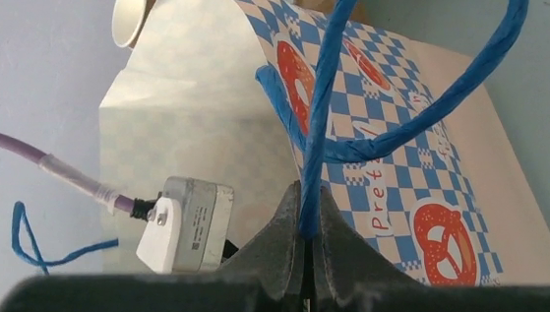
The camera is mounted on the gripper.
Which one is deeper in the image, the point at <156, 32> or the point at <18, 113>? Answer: The point at <18, 113>.
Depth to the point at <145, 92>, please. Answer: 28.0 cm.
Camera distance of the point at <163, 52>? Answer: 25.9 cm.
